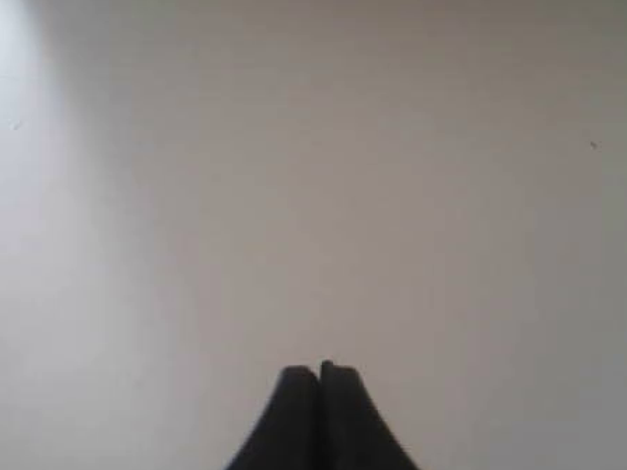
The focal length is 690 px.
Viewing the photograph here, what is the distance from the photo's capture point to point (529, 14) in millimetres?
544

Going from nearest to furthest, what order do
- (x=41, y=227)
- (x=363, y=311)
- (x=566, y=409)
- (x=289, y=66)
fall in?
(x=566, y=409), (x=363, y=311), (x=41, y=227), (x=289, y=66)

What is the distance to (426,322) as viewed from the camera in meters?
0.304

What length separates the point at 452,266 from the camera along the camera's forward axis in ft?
1.088

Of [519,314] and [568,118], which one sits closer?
[519,314]

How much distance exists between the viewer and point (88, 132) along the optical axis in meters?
0.456

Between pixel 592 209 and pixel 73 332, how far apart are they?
0.864 ft

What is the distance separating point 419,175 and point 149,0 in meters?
0.365

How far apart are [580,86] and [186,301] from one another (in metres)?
0.298

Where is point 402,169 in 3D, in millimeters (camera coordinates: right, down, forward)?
(51, -37, 396)

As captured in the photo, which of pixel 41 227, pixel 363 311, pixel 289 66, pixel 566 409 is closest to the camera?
pixel 566 409

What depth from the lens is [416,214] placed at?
36.4 cm

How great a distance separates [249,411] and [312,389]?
0.584ft

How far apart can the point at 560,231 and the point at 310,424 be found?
11.11 inches

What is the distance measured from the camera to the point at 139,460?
262mm

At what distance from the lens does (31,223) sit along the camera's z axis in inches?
15.08

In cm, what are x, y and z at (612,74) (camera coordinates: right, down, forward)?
(19.8, -10.6, 46.3)

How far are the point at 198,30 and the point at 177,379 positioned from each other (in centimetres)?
36.8

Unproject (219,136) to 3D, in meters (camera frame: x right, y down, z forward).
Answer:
(-0.061, -0.063, 0.441)

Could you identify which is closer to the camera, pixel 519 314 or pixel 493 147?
pixel 519 314

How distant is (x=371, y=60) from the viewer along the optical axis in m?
0.507

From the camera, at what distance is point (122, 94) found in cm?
49.5

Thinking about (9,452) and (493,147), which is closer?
(9,452)
